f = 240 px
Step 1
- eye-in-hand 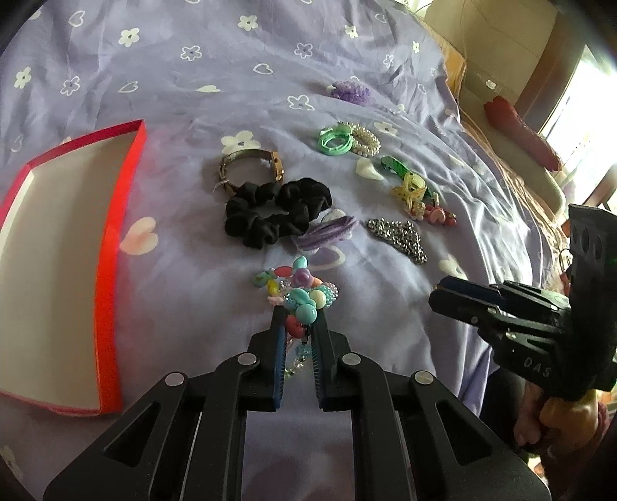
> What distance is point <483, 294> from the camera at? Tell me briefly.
Close to 0.14 meters.
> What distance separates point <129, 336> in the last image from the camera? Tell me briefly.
0.12 meters or so.
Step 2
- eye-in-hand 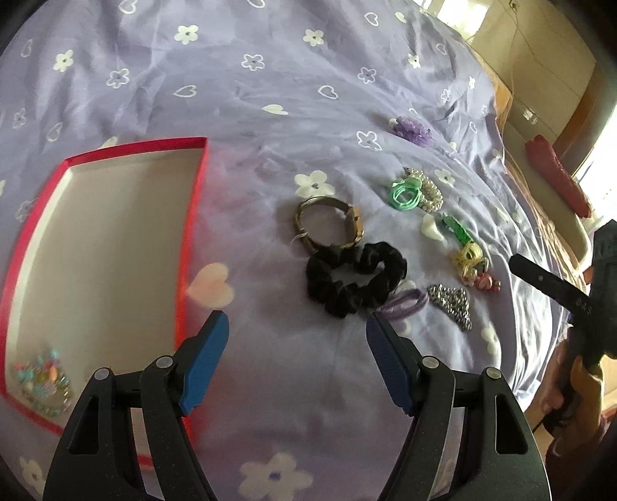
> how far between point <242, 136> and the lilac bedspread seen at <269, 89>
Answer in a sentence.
It's about 0.14 meters.
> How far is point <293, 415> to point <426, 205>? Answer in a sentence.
I get 0.27 meters.
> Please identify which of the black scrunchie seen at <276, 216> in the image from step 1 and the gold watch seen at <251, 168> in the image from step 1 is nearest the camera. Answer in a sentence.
The nearer one is the black scrunchie.
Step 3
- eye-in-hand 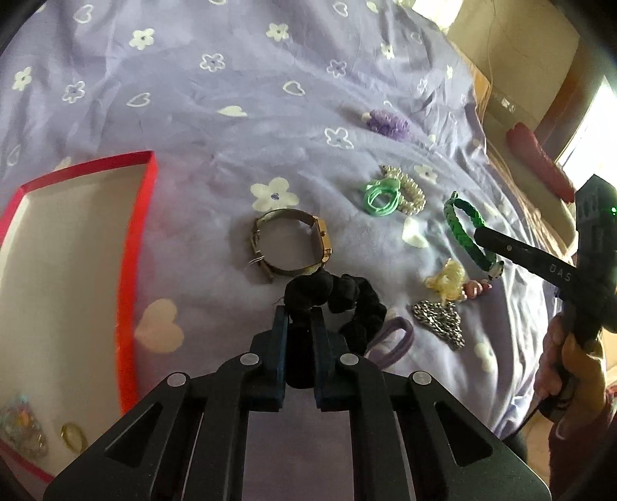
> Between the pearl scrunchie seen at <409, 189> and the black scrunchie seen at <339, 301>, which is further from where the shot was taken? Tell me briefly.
Looks like the pearl scrunchie.
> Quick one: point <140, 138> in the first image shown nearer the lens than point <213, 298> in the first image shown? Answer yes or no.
no
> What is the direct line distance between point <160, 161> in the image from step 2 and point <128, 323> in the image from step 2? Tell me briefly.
Best guess: 0.18 meters.
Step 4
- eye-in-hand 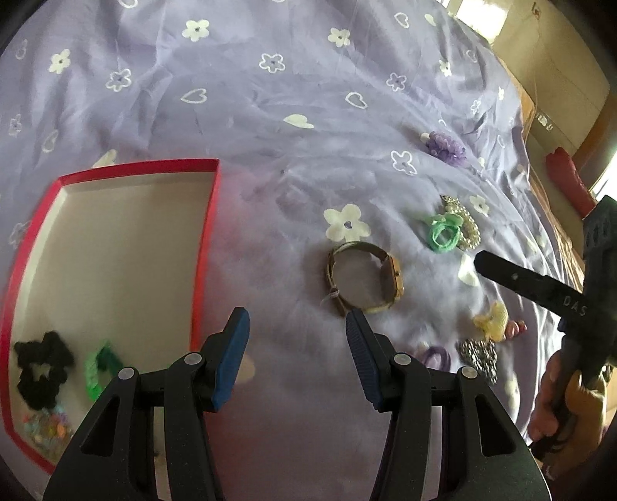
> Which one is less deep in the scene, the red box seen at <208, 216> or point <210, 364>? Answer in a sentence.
I'd say point <210, 364>.
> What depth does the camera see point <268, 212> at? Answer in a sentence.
The depth is 0.20 meters.
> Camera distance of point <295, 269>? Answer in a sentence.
I'd say 0.18 meters.
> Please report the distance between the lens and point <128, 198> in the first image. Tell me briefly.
0.17 meters or so.
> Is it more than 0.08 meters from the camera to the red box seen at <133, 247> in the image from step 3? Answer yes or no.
yes
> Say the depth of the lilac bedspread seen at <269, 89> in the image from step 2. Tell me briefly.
Maybe 0.32 meters.
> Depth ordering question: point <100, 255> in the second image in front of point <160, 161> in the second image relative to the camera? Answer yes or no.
yes
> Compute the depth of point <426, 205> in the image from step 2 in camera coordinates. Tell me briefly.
0.26 meters.
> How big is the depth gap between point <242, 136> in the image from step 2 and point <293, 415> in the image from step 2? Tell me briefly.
0.13 meters.
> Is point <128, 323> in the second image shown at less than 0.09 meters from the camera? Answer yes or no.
no
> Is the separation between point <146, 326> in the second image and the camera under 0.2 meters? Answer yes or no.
yes
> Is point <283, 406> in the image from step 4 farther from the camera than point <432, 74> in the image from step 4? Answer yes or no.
no
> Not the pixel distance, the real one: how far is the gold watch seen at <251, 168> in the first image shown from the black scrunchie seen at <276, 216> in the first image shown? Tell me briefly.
roughly 0.08 meters
